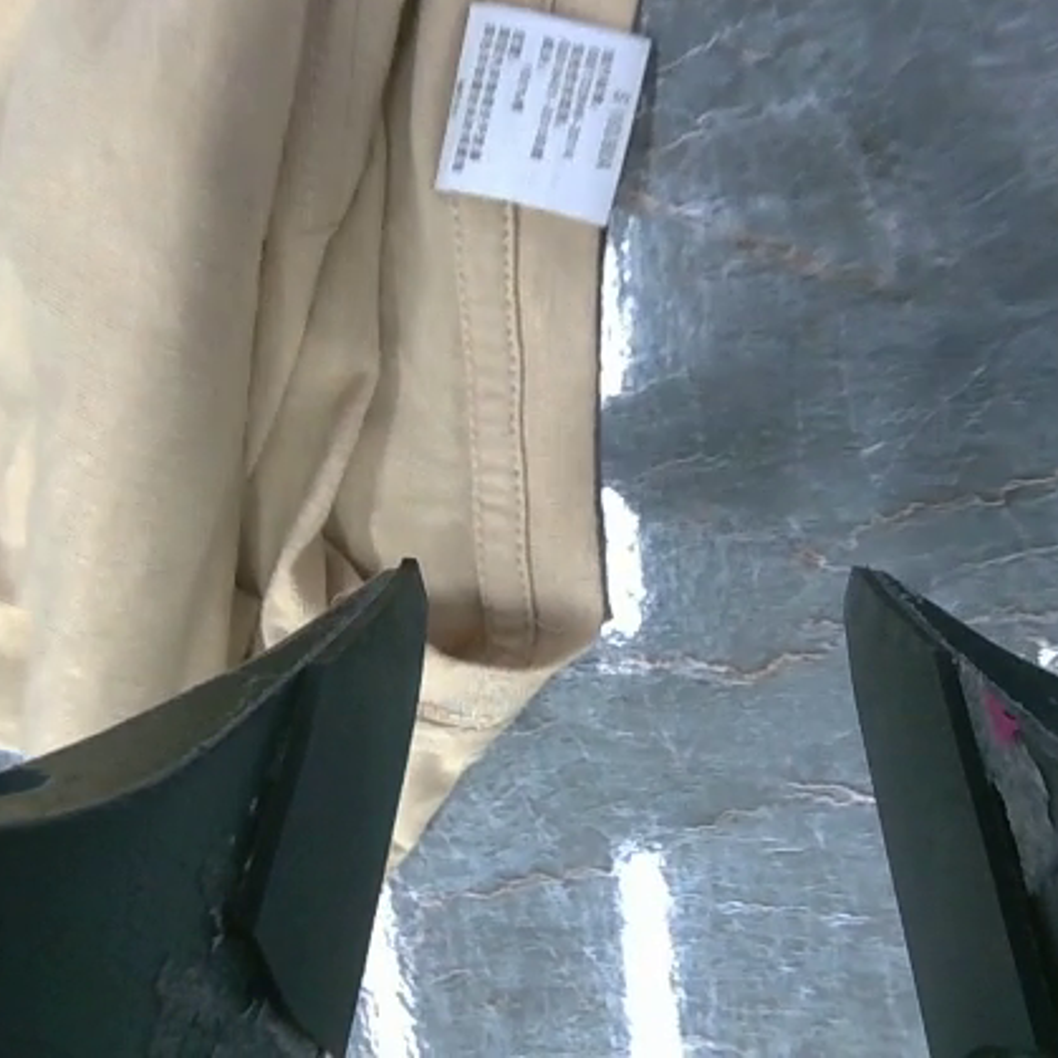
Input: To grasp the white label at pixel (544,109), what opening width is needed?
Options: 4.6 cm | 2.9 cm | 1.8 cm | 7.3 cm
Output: 2.9 cm
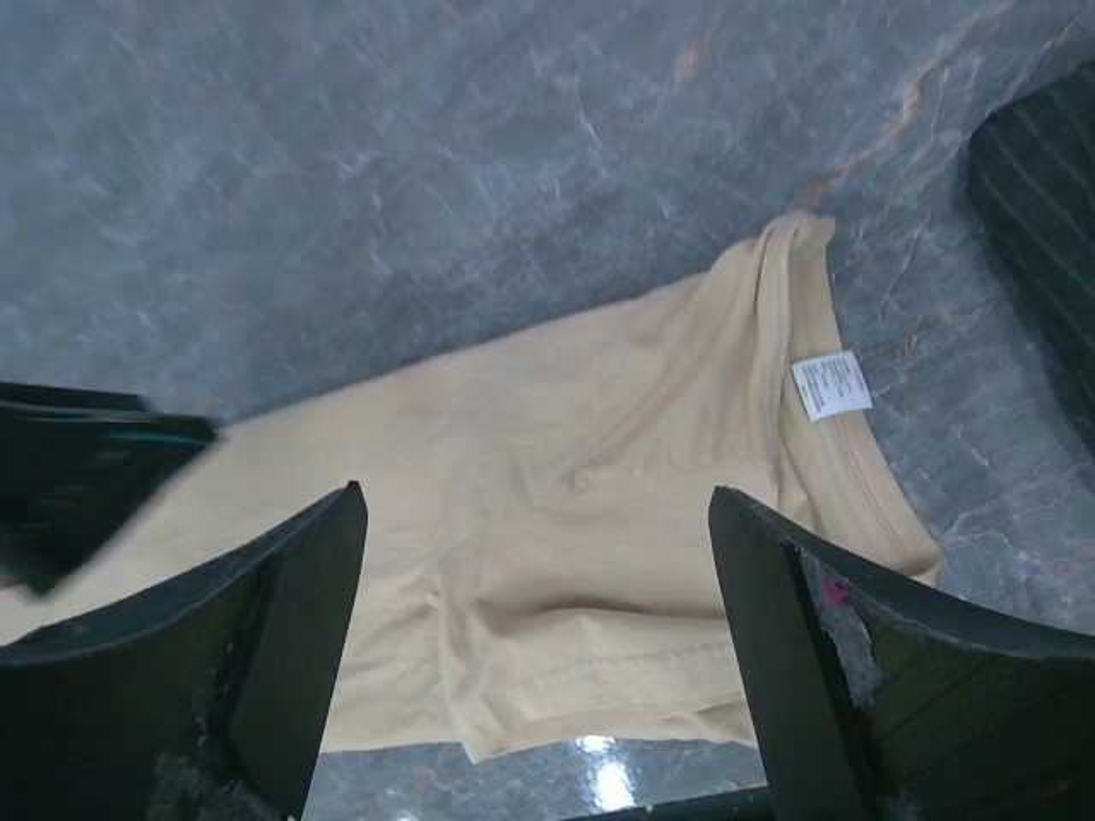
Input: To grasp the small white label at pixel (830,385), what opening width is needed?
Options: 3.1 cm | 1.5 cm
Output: 3.1 cm
